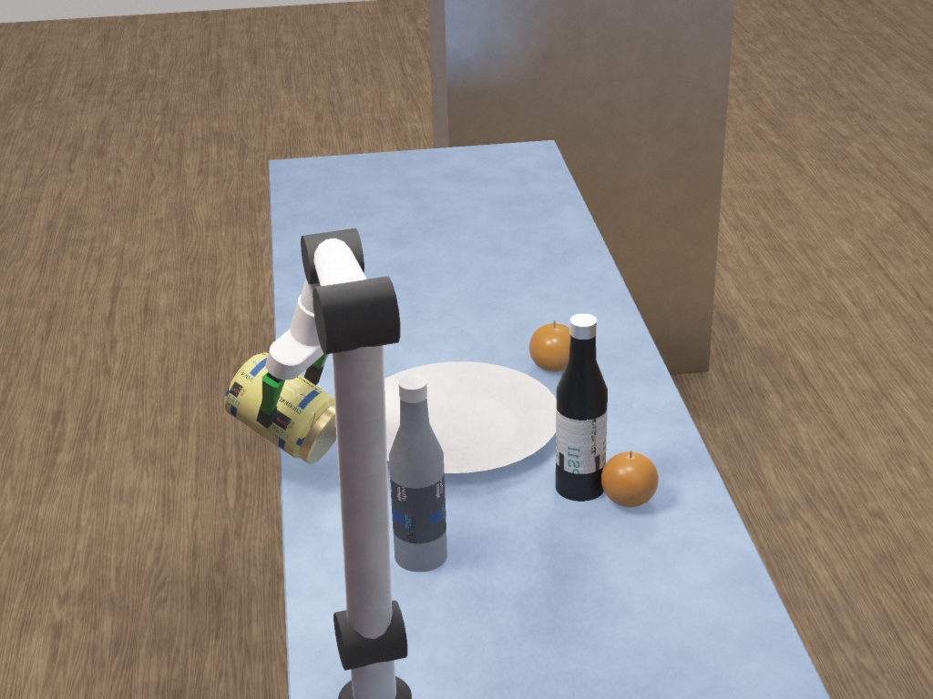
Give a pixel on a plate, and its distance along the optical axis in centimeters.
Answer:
(478,413), 191.5 centimeters

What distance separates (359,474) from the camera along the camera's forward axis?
1238 mm

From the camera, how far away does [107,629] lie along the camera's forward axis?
8.630ft

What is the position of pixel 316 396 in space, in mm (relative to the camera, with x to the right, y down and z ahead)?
(-178, 56, 1737)

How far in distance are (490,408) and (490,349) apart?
0.526 feet

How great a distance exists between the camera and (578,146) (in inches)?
119.55

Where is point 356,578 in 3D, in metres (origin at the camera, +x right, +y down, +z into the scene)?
(-0.098, 0.206, 1.313)

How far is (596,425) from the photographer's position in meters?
1.699

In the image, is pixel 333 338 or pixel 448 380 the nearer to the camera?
pixel 333 338

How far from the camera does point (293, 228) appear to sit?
243.0 centimetres

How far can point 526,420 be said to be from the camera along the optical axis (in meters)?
1.890

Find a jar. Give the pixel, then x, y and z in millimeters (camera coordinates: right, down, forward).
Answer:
(293, 415), at (-203, 78, 1721)

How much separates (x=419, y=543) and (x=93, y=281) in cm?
242.4

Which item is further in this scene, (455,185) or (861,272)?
(861,272)

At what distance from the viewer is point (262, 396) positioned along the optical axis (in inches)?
66.43

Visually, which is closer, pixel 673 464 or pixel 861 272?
pixel 673 464

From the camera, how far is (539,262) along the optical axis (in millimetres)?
2302

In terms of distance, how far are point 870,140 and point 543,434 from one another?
9.945 ft

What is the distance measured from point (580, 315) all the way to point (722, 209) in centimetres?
255.1
